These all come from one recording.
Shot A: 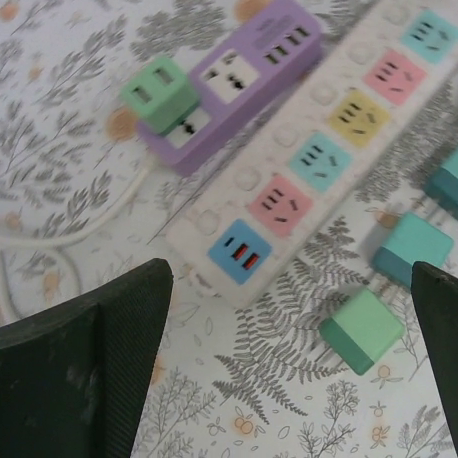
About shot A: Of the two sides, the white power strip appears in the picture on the right.
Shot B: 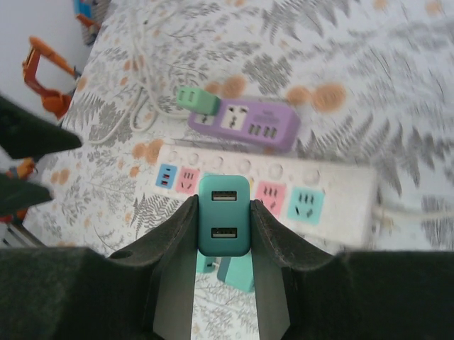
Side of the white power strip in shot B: right.
